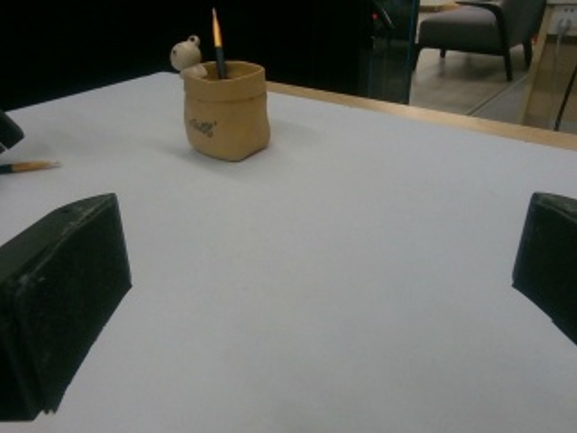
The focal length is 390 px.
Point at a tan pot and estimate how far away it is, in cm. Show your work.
Location: (226, 103)
Opposite edges: (184, 110), (265, 110)
Span in pixels = 265 - 184 = 81 px
Real span ≈ 7.6 cm
Distance from the camera = focal length * real span / span in pixels = 390 * 7.6 / 81 = 36.6 cm
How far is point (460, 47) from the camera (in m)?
3.105
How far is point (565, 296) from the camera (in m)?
0.080
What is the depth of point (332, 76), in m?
1.594
